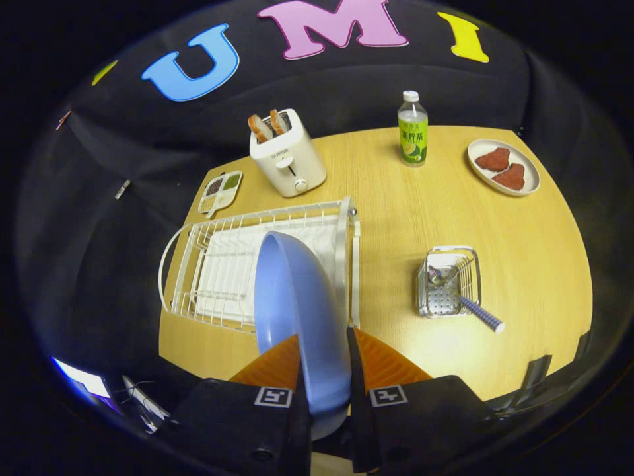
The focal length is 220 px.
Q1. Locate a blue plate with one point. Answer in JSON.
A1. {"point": [298, 311]}

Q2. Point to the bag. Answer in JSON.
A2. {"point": null}

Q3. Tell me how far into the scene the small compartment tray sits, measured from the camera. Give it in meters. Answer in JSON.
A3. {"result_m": 0.63}

